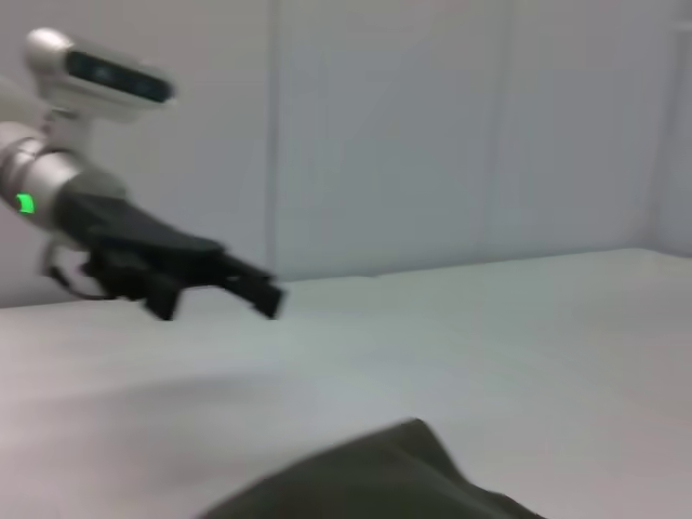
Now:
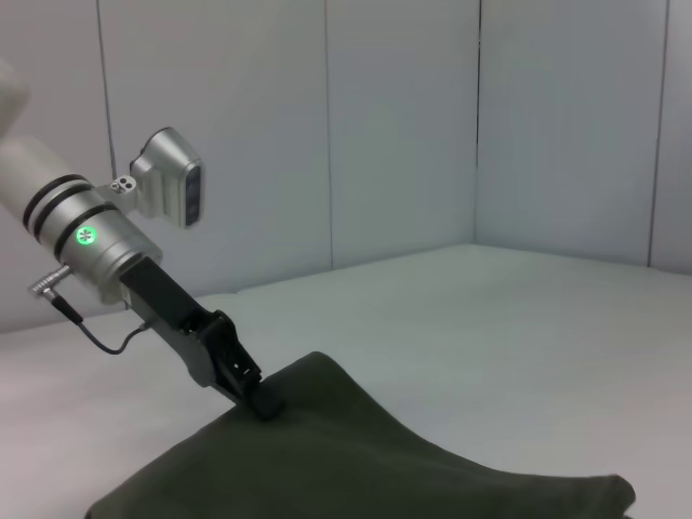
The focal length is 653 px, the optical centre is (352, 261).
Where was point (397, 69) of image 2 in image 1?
[579, 48]
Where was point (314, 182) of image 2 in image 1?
[471, 167]
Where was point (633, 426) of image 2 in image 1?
out of view
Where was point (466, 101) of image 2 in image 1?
[657, 86]
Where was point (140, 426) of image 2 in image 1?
[263, 414]
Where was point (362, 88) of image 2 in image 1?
[537, 67]
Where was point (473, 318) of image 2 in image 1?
[642, 339]
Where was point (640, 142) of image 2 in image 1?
out of view
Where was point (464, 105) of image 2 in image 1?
[654, 91]
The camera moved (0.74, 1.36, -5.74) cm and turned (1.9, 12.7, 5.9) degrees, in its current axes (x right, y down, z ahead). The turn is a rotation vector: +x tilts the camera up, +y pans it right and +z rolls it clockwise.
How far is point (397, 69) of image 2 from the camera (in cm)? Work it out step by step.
In image 1: (579, 48)
Lens distortion: small
Without the rotation = (579, 48) rotated by (-1.9, -12.7, -5.9) degrees = (405, 67)
Parallax in x = 405 − 397 = 8 px, too small to triangulate
Depth by eye ≈ 123.8 cm
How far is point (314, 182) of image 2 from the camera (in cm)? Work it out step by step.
In image 1: (471, 167)
Lens distortion: small
Without the rotation = (471, 167) rotated by (-1.9, -12.7, -5.9) degrees = (316, 186)
Parallax in y = 186 − 182 = 4 px, too small to triangulate
Depth by eye ≈ 116.1 cm
